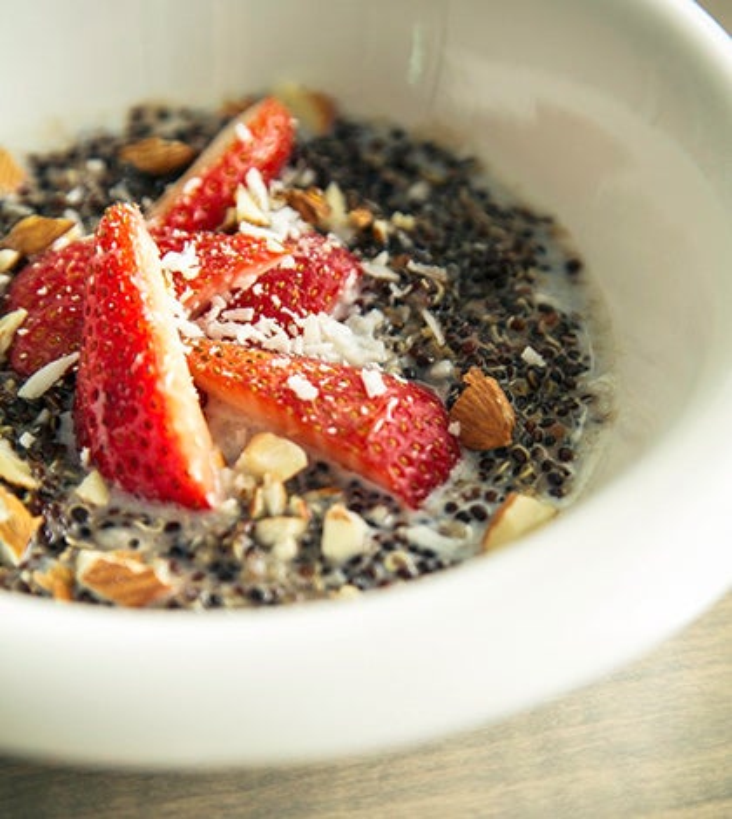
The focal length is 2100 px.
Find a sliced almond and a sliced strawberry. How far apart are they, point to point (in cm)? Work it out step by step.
Sliced almond: at (121, 579), depth ≈ 25.7 cm
Sliced strawberry: at (138, 375), depth ≈ 26.7 cm
Difference in the image plane ≈ 2.5 cm
Depth difference = 26.7 - 25.7 = 1.0 cm
Distance = √(difference in the image plane² + depth difference²) = √(2.5² + 1.0²) = 2.7 cm
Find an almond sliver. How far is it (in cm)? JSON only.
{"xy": [516, 520], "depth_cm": 26.4}
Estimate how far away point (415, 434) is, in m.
0.274
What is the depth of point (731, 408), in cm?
24.5
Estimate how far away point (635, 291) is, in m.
0.297
